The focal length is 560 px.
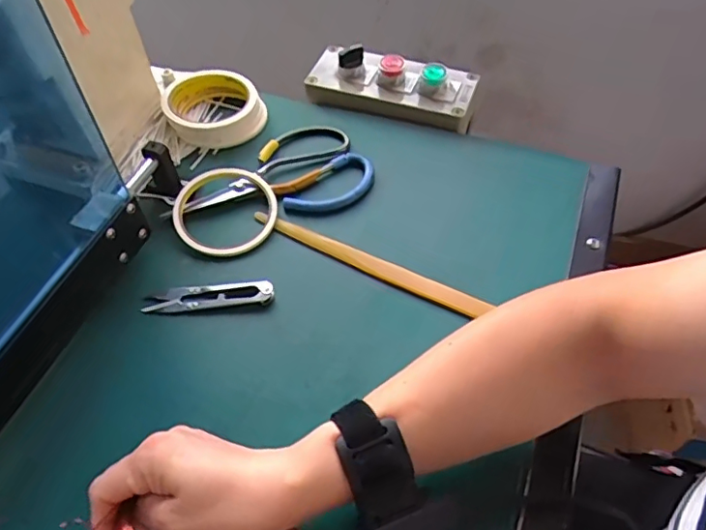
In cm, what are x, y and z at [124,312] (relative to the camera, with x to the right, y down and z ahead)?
(-18.4, 3.9, 44.9)

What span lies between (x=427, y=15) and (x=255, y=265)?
0.78 metres

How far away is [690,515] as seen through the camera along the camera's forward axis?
0.839ft

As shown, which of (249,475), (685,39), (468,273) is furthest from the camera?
(685,39)

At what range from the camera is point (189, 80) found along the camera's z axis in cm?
58.5

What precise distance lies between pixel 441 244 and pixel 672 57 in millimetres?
529

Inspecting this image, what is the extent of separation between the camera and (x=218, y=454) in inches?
11.87

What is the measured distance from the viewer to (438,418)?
0.991 feet

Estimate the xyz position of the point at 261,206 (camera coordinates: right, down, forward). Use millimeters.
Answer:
(-83, -53, 505)

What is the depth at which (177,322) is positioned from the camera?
0.45m

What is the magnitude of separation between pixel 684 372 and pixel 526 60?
0.88 m

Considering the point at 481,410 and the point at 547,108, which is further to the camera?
the point at 547,108

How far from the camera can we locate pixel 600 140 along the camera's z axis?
3.656ft

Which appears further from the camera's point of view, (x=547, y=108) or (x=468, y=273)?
(x=547, y=108)

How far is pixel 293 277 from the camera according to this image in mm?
462

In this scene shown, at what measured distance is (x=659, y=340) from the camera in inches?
10.93

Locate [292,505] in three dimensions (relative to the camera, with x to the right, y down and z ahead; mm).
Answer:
(-31, 124, 288)

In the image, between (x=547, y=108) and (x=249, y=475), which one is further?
(x=547, y=108)

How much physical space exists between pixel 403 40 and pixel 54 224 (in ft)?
3.12

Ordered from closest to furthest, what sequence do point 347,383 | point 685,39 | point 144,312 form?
point 347,383 < point 144,312 < point 685,39

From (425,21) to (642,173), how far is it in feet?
1.99

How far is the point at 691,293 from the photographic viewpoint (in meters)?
0.28

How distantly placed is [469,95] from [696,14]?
335mm
